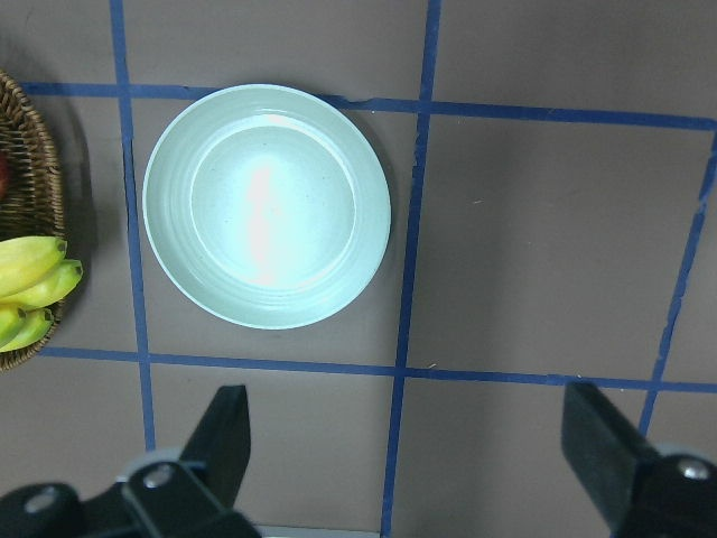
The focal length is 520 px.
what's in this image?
A wrist or gripper camera view of a taped-off grey surface with a round plate, part of a wicker basket holding bananas, and dark gripper fingers at the bottom.
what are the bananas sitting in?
a wicker basket
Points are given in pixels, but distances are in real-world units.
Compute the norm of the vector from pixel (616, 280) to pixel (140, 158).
41.5 centimeters
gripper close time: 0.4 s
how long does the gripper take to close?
0.4 s
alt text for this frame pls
A pale green plate on a grey surface marked with blue lines, with a fruit basket at the left edge.
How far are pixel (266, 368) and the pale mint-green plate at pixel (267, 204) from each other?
15.5 centimeters
